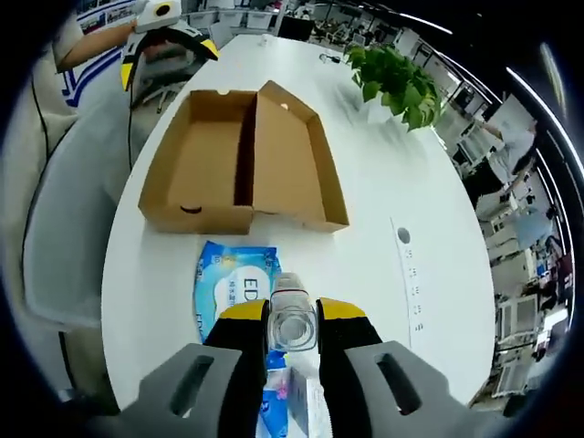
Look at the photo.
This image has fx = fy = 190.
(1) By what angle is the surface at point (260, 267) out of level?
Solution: 8 degrees
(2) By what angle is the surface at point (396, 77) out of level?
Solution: 84 degrees
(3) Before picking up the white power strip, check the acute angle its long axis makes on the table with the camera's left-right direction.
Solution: 85 degrees
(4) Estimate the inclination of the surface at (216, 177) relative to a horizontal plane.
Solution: 0 degrees
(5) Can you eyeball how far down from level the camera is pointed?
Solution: 61 degrees
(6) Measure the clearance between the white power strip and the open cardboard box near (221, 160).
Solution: 14 centimeters
